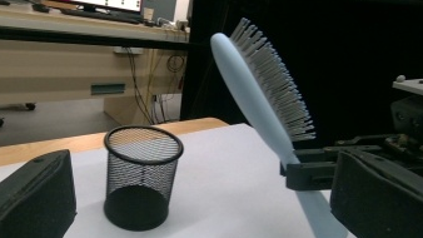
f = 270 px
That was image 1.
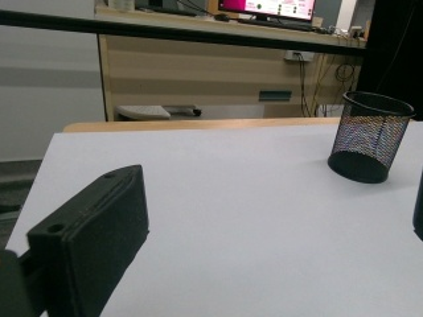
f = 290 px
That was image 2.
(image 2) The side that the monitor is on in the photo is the right.
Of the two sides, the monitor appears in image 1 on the left.
